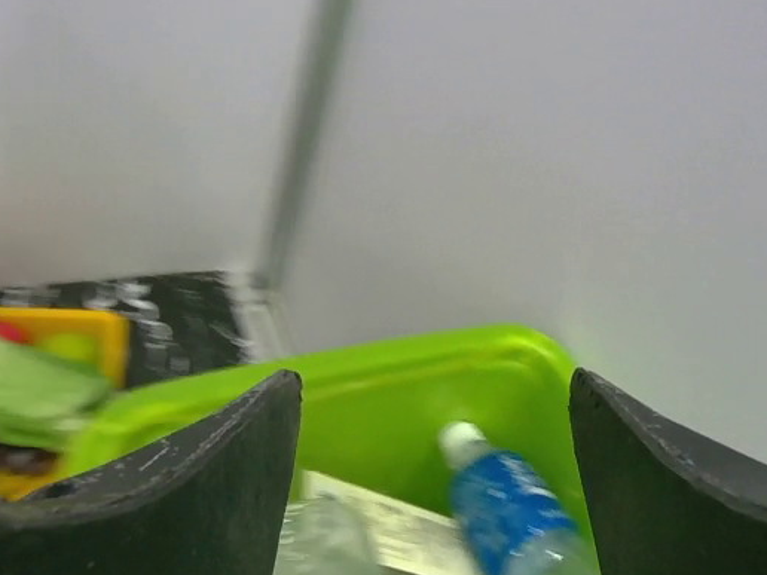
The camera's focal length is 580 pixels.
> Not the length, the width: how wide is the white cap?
Roughly 3.1 centimeters
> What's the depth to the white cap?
Roughly 42.1 centimeters
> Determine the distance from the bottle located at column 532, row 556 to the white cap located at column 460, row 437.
Roughly 9.6 centimeters
